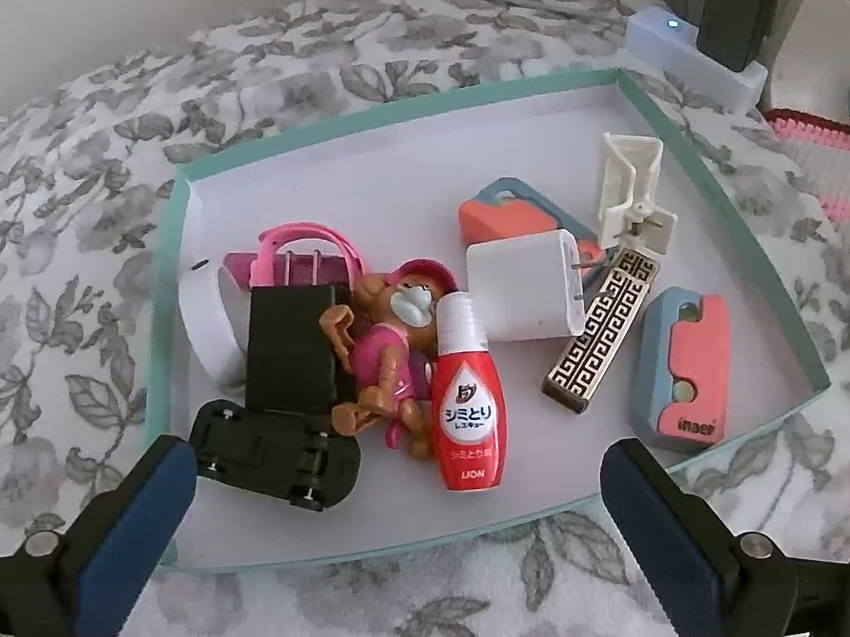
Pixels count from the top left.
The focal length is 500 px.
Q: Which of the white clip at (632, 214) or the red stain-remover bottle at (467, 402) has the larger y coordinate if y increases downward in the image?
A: the red stain-remover bottle
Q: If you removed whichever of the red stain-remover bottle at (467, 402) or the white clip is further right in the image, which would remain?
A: the red stain-remover bottle
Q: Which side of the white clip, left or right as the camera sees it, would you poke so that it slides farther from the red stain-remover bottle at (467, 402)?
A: left
